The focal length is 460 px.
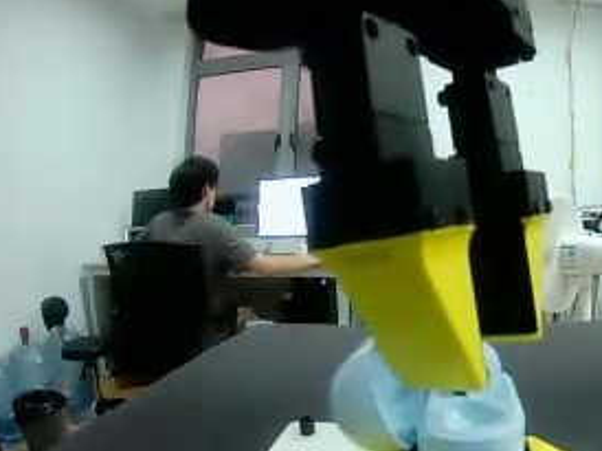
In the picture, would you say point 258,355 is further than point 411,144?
Yes

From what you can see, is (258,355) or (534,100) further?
(534,100)

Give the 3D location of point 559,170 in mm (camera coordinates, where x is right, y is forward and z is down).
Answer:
(1535, 2475, -363)

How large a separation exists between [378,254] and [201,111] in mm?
3594

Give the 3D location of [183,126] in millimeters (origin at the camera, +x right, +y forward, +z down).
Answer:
(-949, 3476, -750)

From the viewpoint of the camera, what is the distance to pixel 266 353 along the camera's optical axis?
0.561 metres

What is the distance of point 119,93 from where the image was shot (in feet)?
9.365

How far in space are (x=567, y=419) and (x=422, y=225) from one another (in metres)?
0.311

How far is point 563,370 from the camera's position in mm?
392

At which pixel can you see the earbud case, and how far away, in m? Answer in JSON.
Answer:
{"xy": [451, 441], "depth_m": 0.084}

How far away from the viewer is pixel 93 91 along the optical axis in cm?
262.2

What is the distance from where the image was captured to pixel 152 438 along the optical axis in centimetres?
33.0

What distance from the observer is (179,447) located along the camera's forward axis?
1.024 ft

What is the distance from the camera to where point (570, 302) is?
1.074 metres

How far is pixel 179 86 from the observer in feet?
11.282

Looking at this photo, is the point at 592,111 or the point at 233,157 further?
the point at 233,157

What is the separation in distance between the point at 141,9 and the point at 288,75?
1.237m

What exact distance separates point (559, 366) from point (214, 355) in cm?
41.2
